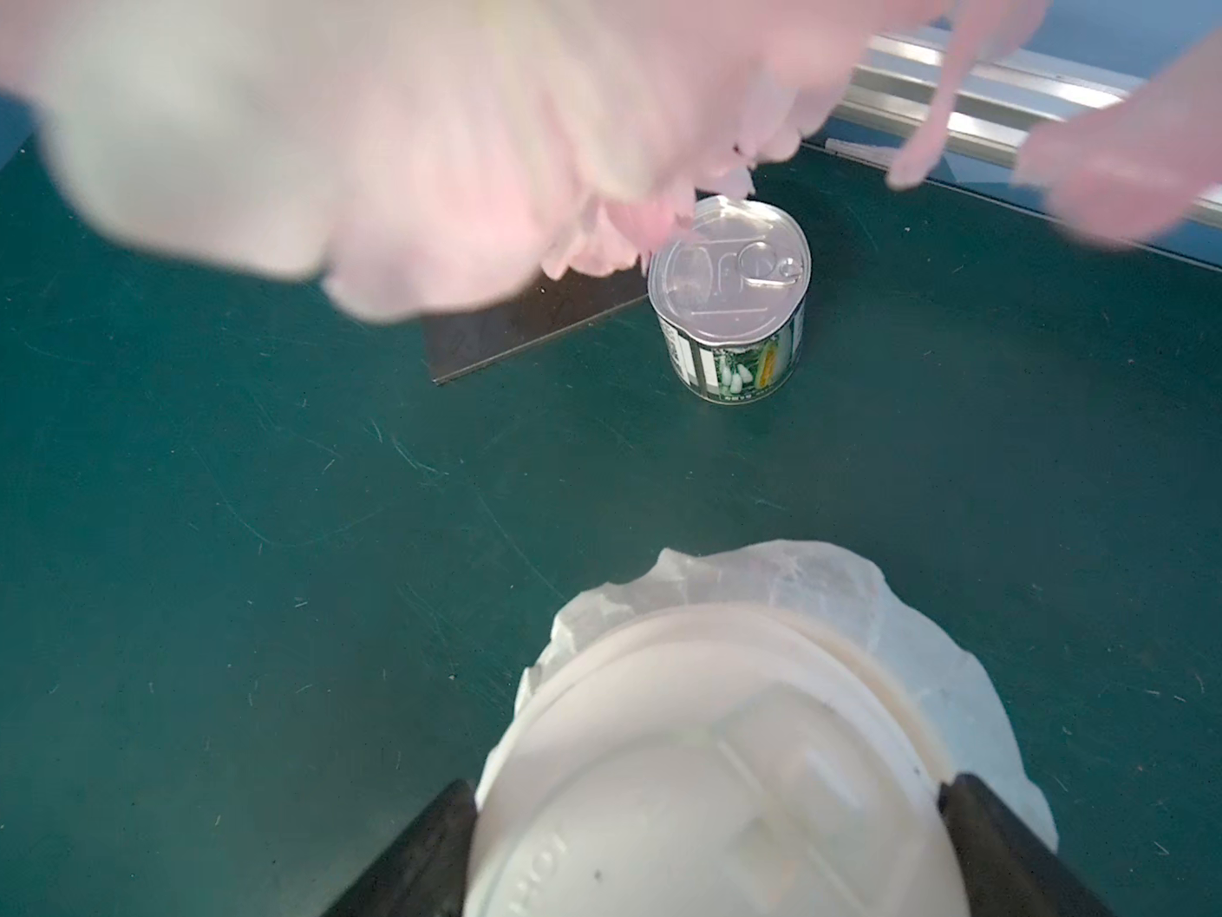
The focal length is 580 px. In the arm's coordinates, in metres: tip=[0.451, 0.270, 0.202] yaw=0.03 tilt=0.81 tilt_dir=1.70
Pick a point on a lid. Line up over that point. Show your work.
Lid: at (712, 876)
Where the gripper would land: (700, 832)
Gap right in the picture ≈ 0.003 m
Gap up in the picture ≈ -0.002 m
Picture right, in the arm's axes = (cos(yaw), sin(yaw)) = (cos(0.03), sin(0.03)) = (1.000, 0.030)
Picture up, in the arm's axes = (-sin(yaw), cos(yaw)) = (-0.030, 1.000)
Move = gap right * picture right + gap up * picture up = 0.003 * (1.000, 0.030) + (-0.002) * (-0.030, 1.000) = (0.003, -0.002) m
Target = tip + move = (0.451, 0.270) + (0.003, -0.002) = (0.454, 0.268) m
Length of the move = sqrt(0.003^2 + (-0.002)^2) = 0.004 m
Lined up before moving (within 0.02 m)? 0.004 < 0.02, so yes
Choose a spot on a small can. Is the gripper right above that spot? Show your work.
Small can: at (724, 279)
Where the gripper would land: (700, 832)
Gap right in the picture ≈ -0.002 m
Gap up in the picture ≈ 0.200 m
Picture right, in the arm's axes = (cos(yaw), sin(yaw)) = (cos(0.03), sin(0.03)) = (1.000, 0.030)
Picture up, in the arm's axes = (-sin(yaw), cos(yaw)) = (-0.030, 1.000)
Move = gap right * picture right + gap up * picture up = -0.002 * (1.000, 0.030) + 0.200 * (-0.030, 1.000) = (-0.008, 0.200) m
Target = tip + move = (0.451, 0.270) + (-0.008, 0.200) = (0.443, 0.470) m
Length of the move = sqrt((-0.008)^2 + 0.200^2) = 0.200 m
Lined up (within 0.02 m)? 0.200 >= 0.02, so no
